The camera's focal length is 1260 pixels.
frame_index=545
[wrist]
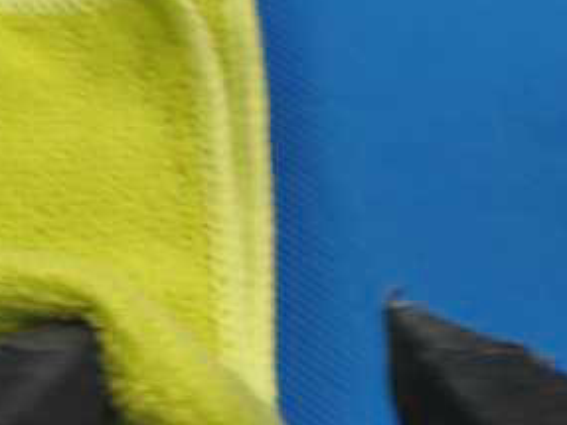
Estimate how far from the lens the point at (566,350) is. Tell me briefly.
Maybe 17.2 cm.
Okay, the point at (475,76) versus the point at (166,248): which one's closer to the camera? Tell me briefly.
It looks like the point at (166,248) is nearer.
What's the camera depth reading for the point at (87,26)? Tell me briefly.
Close to 17.1 cm.
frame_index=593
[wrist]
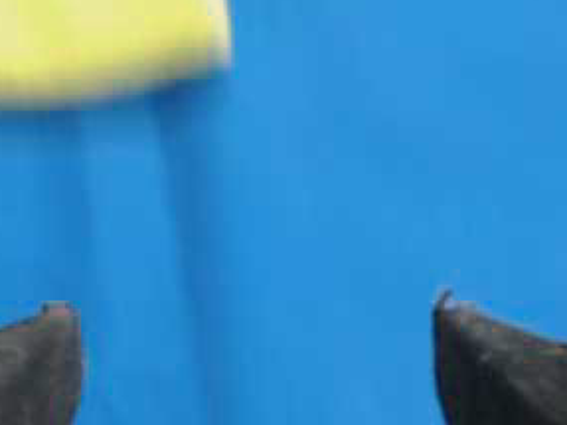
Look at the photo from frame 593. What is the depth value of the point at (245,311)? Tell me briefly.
Estimated at 29.6 cm.
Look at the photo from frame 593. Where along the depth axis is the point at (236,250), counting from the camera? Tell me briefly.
About 29.7 cm.
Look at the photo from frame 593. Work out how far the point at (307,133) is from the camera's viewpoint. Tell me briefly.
It's about 30.5 cm away.
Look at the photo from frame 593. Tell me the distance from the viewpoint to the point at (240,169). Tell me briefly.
30.0 cm, roughly.
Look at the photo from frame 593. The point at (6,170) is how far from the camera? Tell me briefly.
Somewhere near 29.0 cm.
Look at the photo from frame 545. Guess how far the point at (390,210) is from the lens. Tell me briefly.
Close to 17.6 cm.
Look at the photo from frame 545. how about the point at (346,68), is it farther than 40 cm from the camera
Nope.
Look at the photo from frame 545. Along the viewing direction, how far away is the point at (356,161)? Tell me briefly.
The depth is 17.9 cm.
